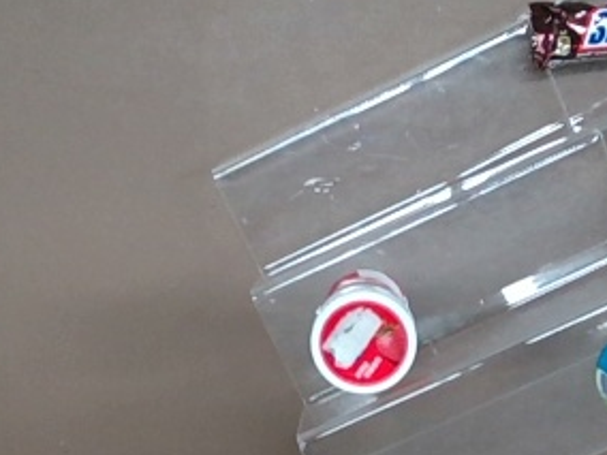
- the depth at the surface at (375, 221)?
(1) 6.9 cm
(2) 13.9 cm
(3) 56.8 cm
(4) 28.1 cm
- 3
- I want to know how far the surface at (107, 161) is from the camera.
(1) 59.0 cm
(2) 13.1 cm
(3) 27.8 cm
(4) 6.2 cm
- 1
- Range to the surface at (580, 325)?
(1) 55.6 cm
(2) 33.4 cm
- 1
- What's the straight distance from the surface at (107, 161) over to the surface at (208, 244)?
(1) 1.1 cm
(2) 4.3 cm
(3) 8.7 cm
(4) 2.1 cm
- 3
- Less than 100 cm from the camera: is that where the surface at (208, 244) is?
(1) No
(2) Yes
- 2
